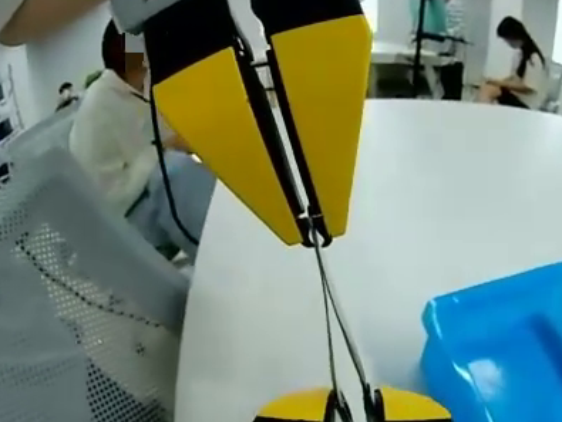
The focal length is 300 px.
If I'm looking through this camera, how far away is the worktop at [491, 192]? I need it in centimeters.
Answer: Approx. 28.0 cm.
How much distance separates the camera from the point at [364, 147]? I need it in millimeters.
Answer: Approx. 404 mm.
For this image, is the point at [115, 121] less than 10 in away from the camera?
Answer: No.
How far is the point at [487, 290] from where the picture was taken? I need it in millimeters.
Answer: Approx. 124 mm.
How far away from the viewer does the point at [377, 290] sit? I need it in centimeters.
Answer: Approx. 20.0 cm.
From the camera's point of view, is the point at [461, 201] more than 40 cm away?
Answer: No.
